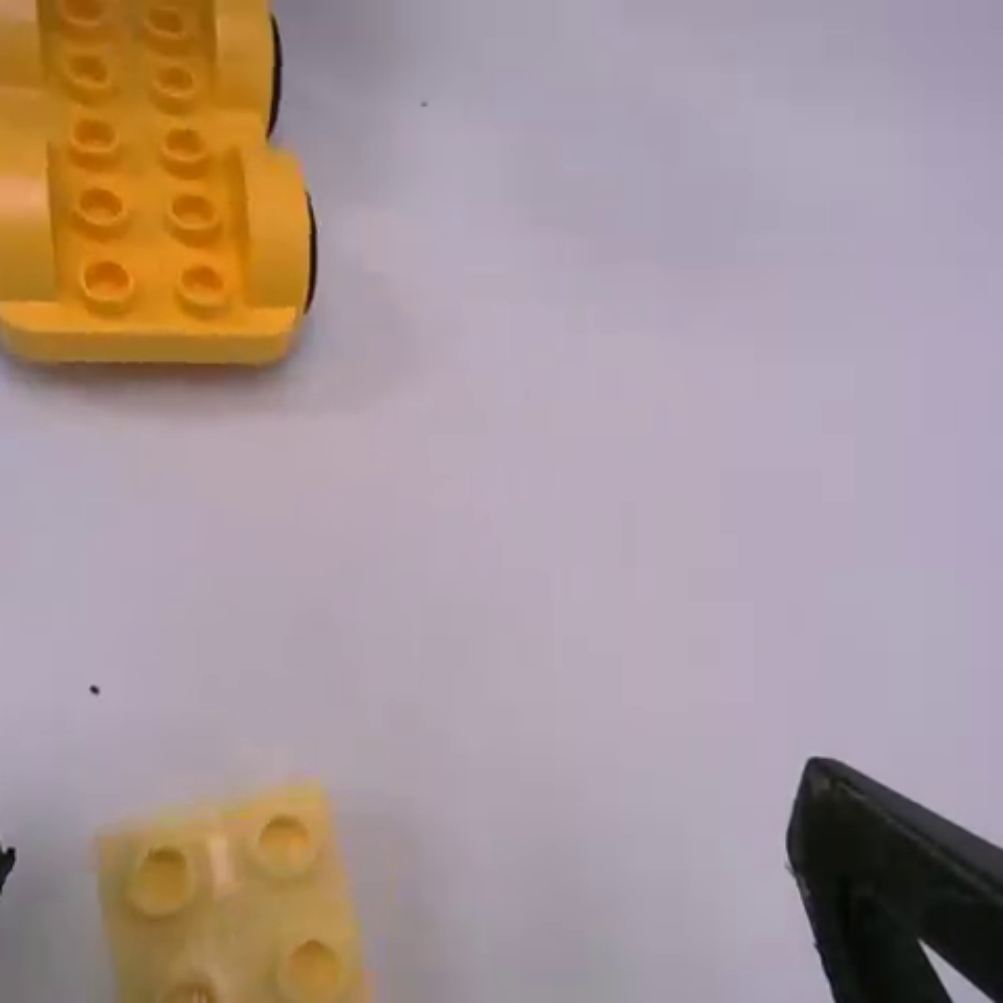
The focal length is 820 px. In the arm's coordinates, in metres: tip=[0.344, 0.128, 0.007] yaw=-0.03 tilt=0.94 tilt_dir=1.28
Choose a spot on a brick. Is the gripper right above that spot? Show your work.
Brick: pixel (237, 901)
Where the gripper would land: (335, 829)
Error right in the picture ≈ -0.013 m
Error up in the picture ≈ -0.009 m
Picture right, in the arm's axes = (cos(yaw), sin(yaw)) = (cos(-0.03), sin(-0.03)) = (1.000, -0.030)
Picture up, in the arm's axes = (-sin(yaw), cos(yaw)) = (0.030, 1.000)
Move = error right × picture right + error up × picture up = -0.013 × (1.000, -0.030) + (-0.009) × (0.030, 1.000) = (-0.013, -0.009) m
Goal = tip + move = (0.344, 0.128) + (-0.013, -0.009) = (0.331, 0.119) m
Distance to move = √((-0.013)² + (-0.009)²) = 0.016 m
Lined up (within 0.02 m)? 0.016 < 0.02, so yes
